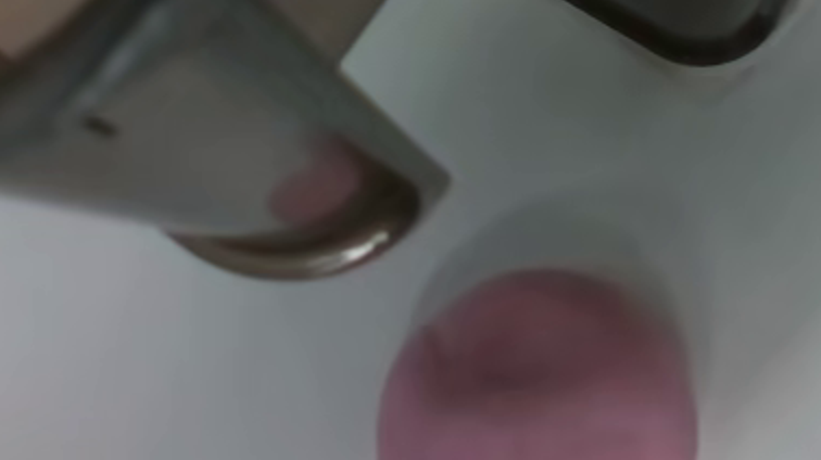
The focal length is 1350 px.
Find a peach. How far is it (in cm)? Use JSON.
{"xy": [535, 424], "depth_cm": 32.1}
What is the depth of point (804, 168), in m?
0.323
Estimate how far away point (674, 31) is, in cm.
31.1
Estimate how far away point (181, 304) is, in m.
0.348
